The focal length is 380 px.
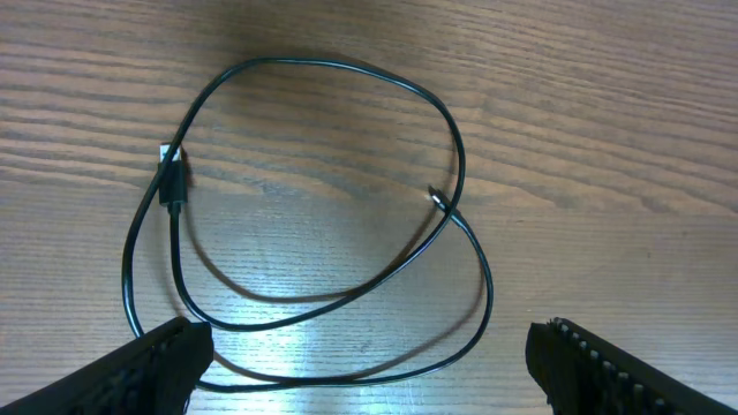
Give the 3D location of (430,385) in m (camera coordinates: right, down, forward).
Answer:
(0.045, 0.138, 0.290)

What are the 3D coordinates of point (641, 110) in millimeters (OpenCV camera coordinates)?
(217, -79, 299)

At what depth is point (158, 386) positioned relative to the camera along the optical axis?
82 millimetres

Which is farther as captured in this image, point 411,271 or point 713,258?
point 713,258

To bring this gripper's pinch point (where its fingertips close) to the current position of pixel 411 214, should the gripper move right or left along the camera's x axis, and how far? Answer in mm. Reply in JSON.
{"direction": "right", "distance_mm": 29}

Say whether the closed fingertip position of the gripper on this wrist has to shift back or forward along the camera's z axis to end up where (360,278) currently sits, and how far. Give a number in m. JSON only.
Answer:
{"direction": "forward", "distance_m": 0.175}

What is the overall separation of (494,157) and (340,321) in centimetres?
16.5

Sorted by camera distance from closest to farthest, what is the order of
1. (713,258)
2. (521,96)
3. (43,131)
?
(43,131)
(521,96)
(713,258)

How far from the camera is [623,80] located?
11.53 inches

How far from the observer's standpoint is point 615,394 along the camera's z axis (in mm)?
72

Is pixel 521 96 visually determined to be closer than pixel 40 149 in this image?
No

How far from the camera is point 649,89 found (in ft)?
0.978

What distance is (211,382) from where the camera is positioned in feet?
0.844

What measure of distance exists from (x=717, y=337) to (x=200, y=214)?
0.453 metres

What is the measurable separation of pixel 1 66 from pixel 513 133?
1.079 feet

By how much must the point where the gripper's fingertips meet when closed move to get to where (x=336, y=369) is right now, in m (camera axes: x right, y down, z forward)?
(-0.025, 0.084, 0.179)

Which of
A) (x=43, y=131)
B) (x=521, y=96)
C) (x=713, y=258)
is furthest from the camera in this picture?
(x=713, y=258)

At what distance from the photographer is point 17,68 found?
21.8cm

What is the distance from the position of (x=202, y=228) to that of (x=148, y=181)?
0.044m

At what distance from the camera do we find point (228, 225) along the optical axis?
0.249m

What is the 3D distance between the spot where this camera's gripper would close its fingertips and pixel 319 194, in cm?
17.2

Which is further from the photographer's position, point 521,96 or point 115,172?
point 521,96

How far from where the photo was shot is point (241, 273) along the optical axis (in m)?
0.254

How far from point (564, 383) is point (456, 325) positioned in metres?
0.206

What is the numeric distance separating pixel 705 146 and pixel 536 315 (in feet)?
0.669

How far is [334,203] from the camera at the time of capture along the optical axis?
26.1 cm

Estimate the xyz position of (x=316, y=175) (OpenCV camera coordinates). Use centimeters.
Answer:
(-3.8, -2.2, 25.6)
